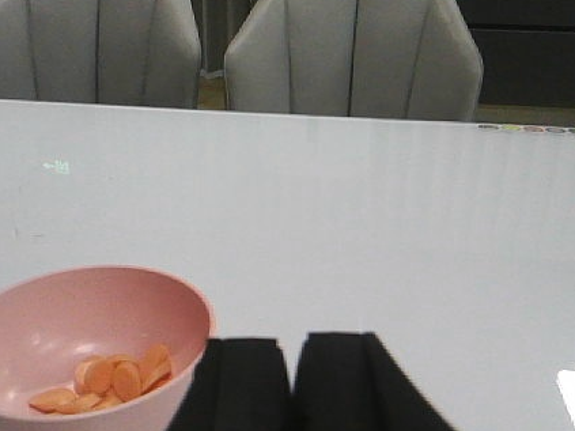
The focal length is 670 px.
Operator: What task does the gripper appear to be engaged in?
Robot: The gripper appears to be handling or approaching a bowl of food, although the exact task is not clear from this photo alone.
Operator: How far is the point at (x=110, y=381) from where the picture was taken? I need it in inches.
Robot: 14.9 inches.
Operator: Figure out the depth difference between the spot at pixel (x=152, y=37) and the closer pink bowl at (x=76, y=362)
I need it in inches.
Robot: 36.4 inches.
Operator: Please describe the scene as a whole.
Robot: A pink bowl holding orange, carrot-like slices rests on a largely empty white table. Black gripper fingers extend into view from the bottom edge, and grey upholstered chairs stand on the far side of the table.
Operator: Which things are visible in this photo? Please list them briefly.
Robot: Pink bowl, orange slices resembling carrot, white table, grey chairs, black gripper fingers.
